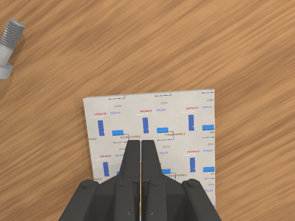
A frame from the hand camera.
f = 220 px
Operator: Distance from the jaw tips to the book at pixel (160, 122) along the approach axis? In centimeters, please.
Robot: Still 11.6 cm.
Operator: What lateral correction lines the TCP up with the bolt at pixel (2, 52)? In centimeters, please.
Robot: My estimate is 14.6 cm left.
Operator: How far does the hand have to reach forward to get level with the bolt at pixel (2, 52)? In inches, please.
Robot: 4.9 in forward.
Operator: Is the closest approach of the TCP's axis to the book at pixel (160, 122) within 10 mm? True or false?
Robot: False.
